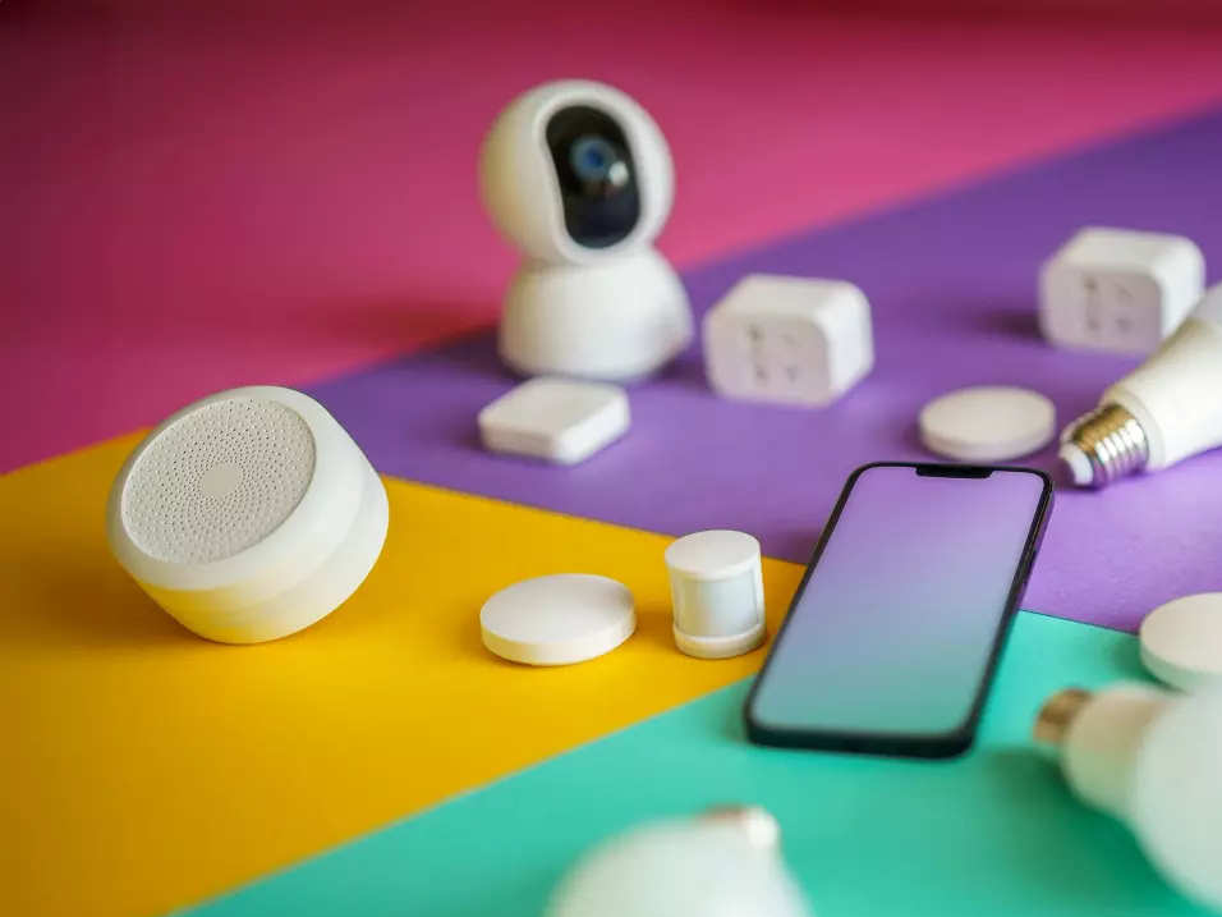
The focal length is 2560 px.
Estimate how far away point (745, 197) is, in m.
1.15
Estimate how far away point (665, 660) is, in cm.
76.8
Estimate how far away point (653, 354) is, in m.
0.96
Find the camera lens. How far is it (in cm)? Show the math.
Pixel: (593, 175)
Edges: (575, 105), (611, 246)
Span in the image = sqrt((611 - 575)^2 + (246 - 105)^2) = 146 px
True span: about 5.3 cm
Depth = focal length * true span / span in the image = 2560 * 5.3 / 146 = 92.9 cm
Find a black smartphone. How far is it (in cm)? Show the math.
Pixel: (903, 611)
Edges: (807, 746), (1004, 470)
Span in the image = sqrt((1004 - 807)^2 + (746 - 470)^2) = 339 px
True span: about 9.9 cm
Depth = focal length * true span / span in the image = 2560 * 9.9 / 339 = 74.8 cm
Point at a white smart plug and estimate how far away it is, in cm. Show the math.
Pixel: (789, 340)
Edges: (703, 348), (872, 331)
Span in the image = sqrt((872 - 703)^2 + (348 - 331)^2) = 170 px
True span: about 6.1 cm
Depth = focal length * true span / span in the image = 2560 * 6.1 / 170 = 91.9 cm
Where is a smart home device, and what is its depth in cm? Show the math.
Pixel: (583, 233)
Edges: (561, 79), (605, 377)
Span in the image = sqrt((605 - 561)^2 + (377 - 79)^2) = 301 px
True span: about 11.1 cm
Depth = focal length * true span / span in the image = 2560 * 11.1 / 301 = 94.4 cm
